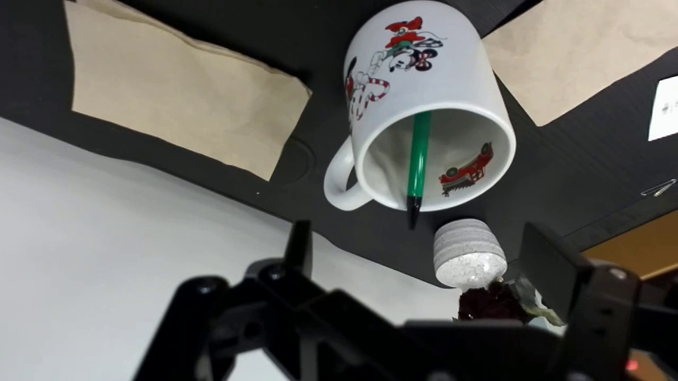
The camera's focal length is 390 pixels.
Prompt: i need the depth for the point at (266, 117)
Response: It's about 29.9 cm away.

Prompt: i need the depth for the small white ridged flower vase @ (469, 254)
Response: It's about 38.9 cm away.

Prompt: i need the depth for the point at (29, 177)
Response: It's about 39.6 cm away.

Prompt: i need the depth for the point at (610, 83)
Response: It's about 30.1 cm away.

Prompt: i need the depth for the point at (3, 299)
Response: It's about 35.5 cm away.

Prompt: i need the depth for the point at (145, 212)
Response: It's about 45.3 cm away.

